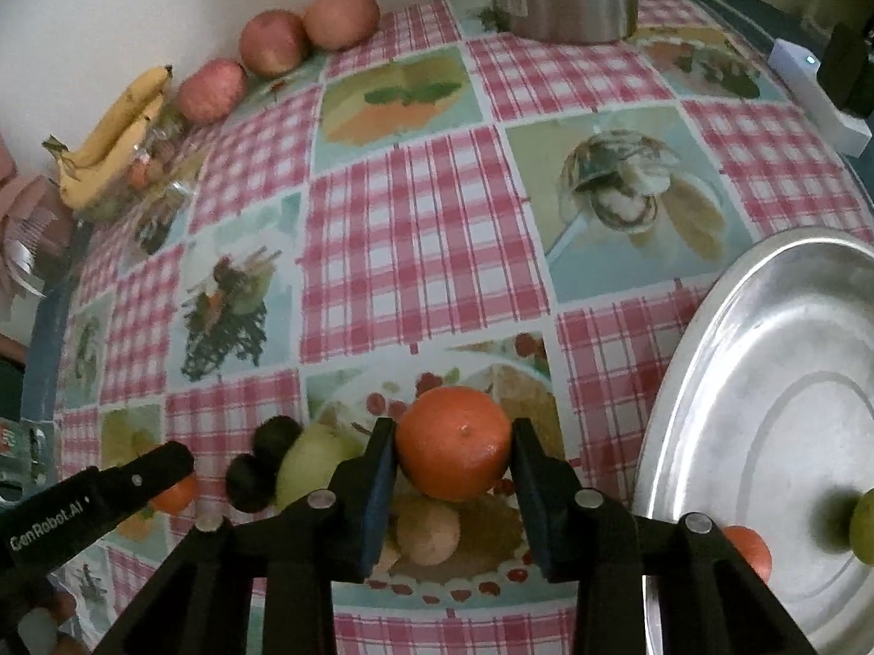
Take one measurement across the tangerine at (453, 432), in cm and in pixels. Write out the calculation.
Physical size ≈ 3.5 cm
Edges: (447, 500), (458, 385)
Size in pixels = sqrt((458 - 447)^2 + (500 - 385)^2) = 116 px
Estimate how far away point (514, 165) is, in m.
0.18
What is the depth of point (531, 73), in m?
0.20
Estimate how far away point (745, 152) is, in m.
0.15
